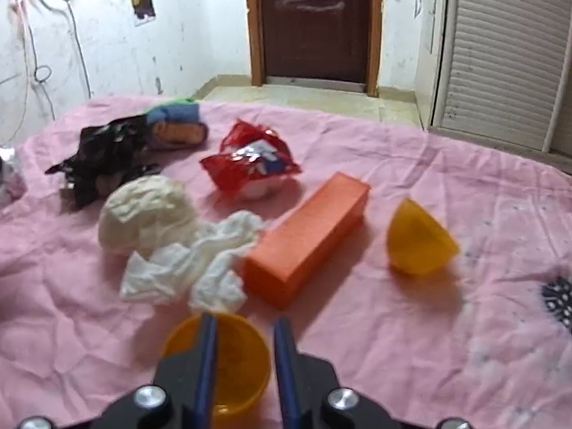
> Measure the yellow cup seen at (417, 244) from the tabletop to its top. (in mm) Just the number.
31
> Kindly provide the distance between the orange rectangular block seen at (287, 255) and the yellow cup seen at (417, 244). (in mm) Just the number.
67
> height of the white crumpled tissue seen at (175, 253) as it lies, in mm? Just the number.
37
